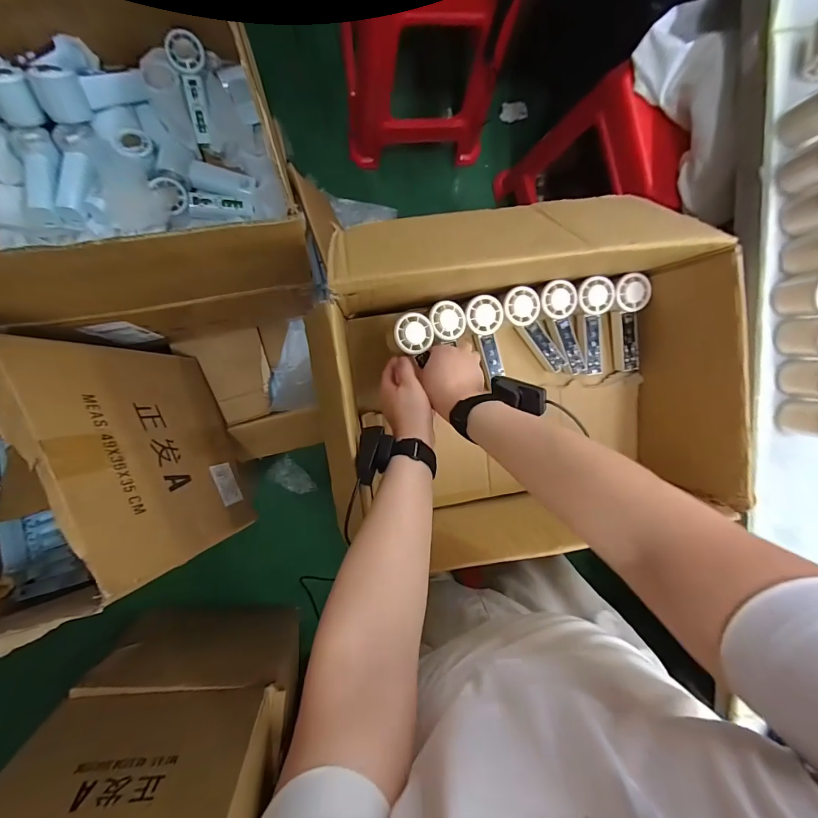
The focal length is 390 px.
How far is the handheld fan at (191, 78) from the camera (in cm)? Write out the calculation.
Endpoints: (169, 31), (210, 147)
Real span ≈ 21.1 cm
Span in the image = √((210 − 169)² + (147 − 31)²) = 123 px
Depth = focal length × real span ÷ span in the image = 390 × 21.1 ÷ 123 = 66.9 cm
